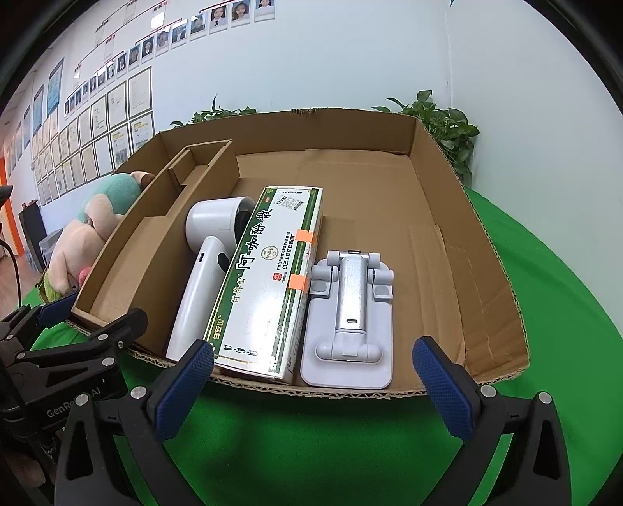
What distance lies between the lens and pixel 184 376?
0.240 feet

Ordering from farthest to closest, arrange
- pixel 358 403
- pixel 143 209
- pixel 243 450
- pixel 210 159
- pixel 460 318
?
pixel 210 159 > pixel 143 209 > pixel 460 318 > pixel 358 403 > pixel 243 450

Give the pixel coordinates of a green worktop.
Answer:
(564, 311)

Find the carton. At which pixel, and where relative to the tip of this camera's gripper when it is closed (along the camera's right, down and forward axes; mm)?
(268,280), offset (-33, -27, 35)

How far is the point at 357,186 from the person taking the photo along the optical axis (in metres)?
0.283

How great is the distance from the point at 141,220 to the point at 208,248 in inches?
4.73

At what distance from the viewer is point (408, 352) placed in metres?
0.159

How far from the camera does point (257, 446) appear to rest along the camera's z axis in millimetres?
117

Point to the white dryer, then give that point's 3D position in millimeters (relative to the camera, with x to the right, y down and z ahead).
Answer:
(206, 280), at (-84, 10, 173)

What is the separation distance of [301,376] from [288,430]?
3.9cm

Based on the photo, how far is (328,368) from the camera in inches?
5.73

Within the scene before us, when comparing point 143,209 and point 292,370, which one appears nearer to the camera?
point 292,370

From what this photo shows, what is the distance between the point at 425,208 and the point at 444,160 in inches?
2.48

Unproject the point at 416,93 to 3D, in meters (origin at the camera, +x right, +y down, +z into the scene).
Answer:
(0.490, -0.833, 0.850)

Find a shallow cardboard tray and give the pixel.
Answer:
(486, 248)

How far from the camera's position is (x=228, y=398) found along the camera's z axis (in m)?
0.145

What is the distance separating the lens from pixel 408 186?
28.1cm

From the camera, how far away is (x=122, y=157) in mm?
1165

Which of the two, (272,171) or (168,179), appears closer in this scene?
(168,179)

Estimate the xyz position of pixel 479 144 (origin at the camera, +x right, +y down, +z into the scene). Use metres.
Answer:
(0.646, -0.479, 0.684)

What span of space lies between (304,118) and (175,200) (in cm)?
21.9
